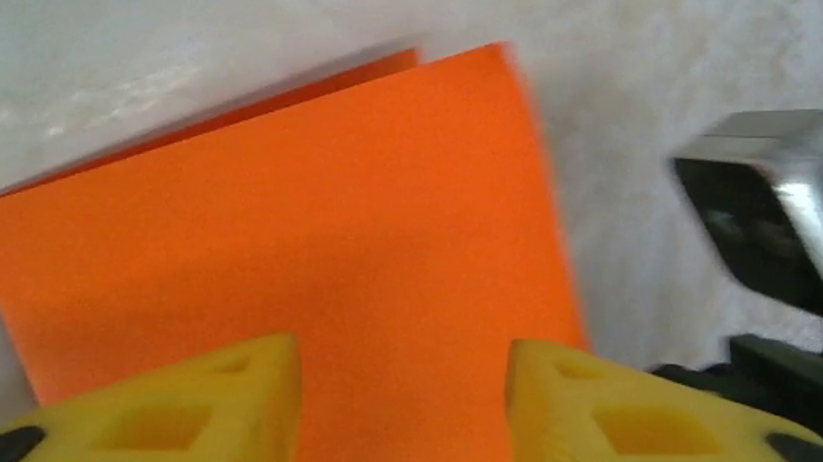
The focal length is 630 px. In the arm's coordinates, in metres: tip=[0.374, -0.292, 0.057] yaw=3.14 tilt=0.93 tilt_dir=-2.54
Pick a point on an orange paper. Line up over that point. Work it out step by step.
Orange paper: pixel (218, 260)
Spot straight below the gripper: (287, 331)
Gap right in the image ≈ -0.013 m
Gap up in the image ≈ 0.014 m
Image right, in the arm's axes = (cos(yaw), sin(yaw)) = (cos(3.14), sin(3.14)) = (-1.000, 0.002)
Image up, in the arm's axes = (-sin(yaw), cos(yaw)) = (-0.002, -1.000)
Move = gap right × image right + gap up × image up = -0.013 × (-1.000, 0.002) + 0.014 × (-0.002, -1.000) = (0.013, -0.014) m
Goal = tip + move = (0.374, -0.292) + (0.013, -0.014) = (0.387, -0.306) m
Length of the move = √(0.013² + (-0.014)²) = 0.019 m
Lined up before the move (within 0.02 m)? 0.019 < 0.02, so yes
